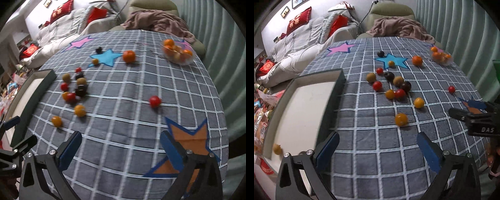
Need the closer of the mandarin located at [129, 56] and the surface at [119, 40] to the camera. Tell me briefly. The mandarin located at [129, 56], I think.
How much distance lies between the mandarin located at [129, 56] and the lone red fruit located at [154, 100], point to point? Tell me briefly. About 14.5 cm.
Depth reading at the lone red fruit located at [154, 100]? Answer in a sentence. It's roughly 15.5 cm from the lens.
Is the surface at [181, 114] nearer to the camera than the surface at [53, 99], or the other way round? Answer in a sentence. I'd say the surface at [181, 114].
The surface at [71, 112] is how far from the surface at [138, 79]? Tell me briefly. About 16.3 cm apart.
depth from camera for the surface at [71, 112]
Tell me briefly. Estimated at 17.7 cm.
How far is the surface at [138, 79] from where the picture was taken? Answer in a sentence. The surface at [138, 79] sits about 20.5 cm away.
